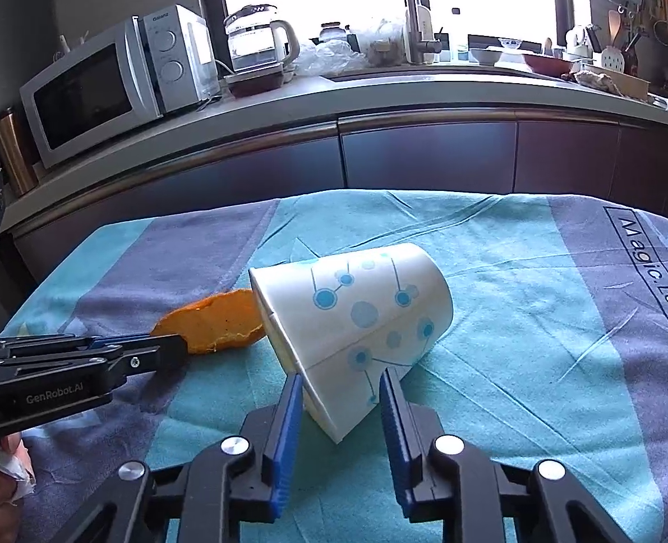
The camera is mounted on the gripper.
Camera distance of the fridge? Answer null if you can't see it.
null
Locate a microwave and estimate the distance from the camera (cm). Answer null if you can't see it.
<111, 89>, 54 centimeters
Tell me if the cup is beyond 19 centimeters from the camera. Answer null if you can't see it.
no
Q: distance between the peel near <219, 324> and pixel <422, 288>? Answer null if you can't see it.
12 centimeters
